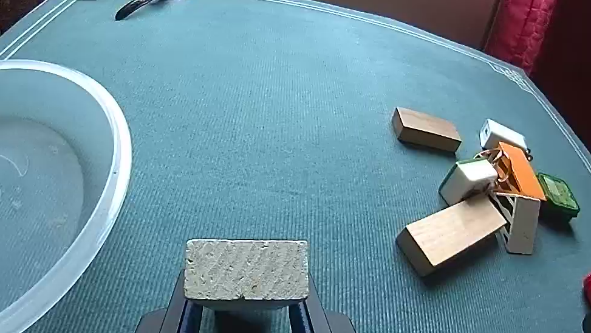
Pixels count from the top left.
Is the long white foam block at [226, 274] more than 30 millimetres wide, edge to edge?
(a) Yes
(b) No
(b) No

Okay, and how long is the long white foam block at [226, 274]?
(a) 26 millimetres
(b) 51 millimetres
(a) 26 millimetres

